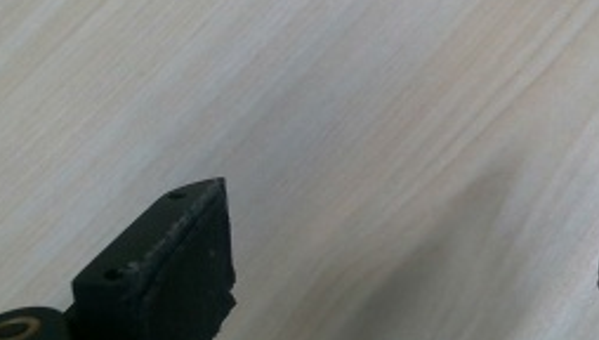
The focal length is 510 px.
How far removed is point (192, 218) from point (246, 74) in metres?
0.075

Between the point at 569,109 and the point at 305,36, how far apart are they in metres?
0.080

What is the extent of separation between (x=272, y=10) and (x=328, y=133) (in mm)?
41

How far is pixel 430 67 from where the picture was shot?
0.477 ft

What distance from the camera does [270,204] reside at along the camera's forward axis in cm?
14.5

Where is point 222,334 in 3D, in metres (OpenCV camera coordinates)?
(-0.020, 0.044, 0.141)

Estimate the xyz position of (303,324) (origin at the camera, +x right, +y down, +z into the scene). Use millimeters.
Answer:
(1, 42, 139)

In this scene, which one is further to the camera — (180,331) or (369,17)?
(369,17)

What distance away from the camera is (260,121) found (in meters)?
0.149

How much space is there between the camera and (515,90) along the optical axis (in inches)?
5.56

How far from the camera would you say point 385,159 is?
14.3 centimetres

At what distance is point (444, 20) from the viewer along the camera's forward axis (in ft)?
0.482

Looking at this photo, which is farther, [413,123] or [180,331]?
[413,123]

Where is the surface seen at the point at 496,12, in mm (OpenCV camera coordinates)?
(58, -47, 145)

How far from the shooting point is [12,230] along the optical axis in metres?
0.153

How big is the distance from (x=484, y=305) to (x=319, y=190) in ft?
0.182

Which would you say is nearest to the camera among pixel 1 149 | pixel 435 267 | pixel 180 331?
pixel 180 331

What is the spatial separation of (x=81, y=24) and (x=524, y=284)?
0.148 m

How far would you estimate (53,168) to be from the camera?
0.508 ft

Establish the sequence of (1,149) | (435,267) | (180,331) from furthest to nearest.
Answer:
(1,149) > (435,267) > (180,331)

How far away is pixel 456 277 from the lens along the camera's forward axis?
0.444ft

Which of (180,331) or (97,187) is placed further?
(97,187)

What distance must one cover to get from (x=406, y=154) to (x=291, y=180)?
33mm
